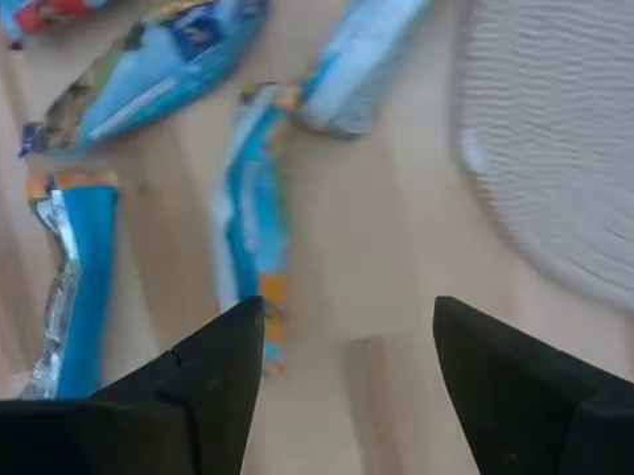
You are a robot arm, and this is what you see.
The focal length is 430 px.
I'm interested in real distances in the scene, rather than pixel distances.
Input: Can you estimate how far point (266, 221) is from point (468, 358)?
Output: 11.1 centimetres.
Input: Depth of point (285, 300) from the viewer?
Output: 20.1 centimetres.
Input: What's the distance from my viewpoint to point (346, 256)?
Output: 19.7 centimetres.
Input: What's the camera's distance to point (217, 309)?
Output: 20.5 centimetres.
